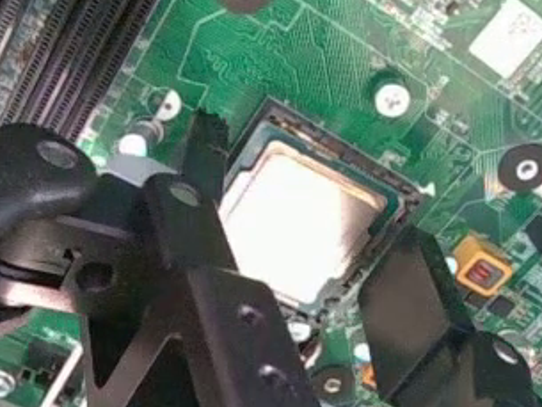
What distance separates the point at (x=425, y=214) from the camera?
The depth is 6.5 in.
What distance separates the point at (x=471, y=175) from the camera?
The depth is 6.3 in.
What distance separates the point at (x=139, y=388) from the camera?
The depth is 3.6 in.
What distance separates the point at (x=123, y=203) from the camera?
The depth is 4.3 in.
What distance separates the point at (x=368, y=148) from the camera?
The depth is 6.1 in.
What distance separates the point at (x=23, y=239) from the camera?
The depth is 3.9 in.
